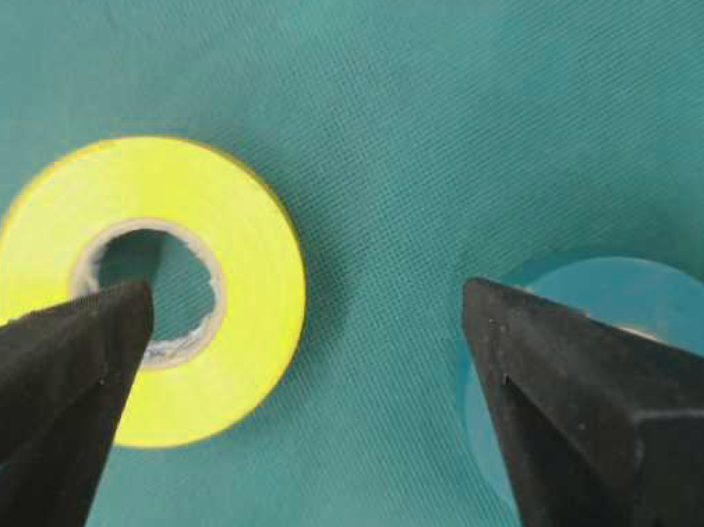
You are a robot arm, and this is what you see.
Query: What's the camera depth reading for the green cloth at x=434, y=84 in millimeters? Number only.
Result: 222
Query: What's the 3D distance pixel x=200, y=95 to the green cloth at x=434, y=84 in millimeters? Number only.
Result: 57
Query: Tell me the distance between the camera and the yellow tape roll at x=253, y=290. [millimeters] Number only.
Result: 212
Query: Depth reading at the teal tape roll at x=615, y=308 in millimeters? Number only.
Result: 219
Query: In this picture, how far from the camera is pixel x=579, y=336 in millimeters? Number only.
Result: 115
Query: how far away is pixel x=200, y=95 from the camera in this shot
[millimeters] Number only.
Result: 219
